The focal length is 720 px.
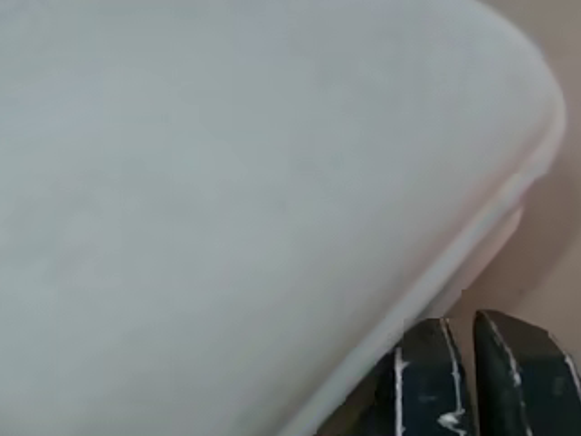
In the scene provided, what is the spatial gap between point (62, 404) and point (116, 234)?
21 mm

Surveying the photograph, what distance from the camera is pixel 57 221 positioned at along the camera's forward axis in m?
0.09

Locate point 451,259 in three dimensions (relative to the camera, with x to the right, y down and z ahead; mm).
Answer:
(21, 5, 90)

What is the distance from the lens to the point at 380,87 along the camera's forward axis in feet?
0.34

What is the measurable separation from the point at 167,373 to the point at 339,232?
27 millimetres

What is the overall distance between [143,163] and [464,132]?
0.143 feet

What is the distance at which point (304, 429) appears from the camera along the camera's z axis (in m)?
0.08

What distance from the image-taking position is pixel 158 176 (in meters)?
0.10

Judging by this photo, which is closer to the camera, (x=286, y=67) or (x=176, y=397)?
(x=176, y=397)

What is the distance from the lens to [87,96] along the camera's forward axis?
0.10m

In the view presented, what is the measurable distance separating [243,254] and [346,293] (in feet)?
0.04

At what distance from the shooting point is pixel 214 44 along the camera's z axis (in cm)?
10.7

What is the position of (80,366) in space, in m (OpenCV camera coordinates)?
(-0.023, 0.016, 0.081)

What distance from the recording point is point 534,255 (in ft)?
0.33

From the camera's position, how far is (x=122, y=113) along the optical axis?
10.1 cm

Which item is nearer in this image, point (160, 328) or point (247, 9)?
point (160, 328)

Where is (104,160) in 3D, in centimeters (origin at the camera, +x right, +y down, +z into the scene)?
(-2.4, -0.7, 9.7)

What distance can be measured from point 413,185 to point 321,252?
17 mm

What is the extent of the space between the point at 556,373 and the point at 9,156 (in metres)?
0.07

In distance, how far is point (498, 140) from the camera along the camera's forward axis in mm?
100
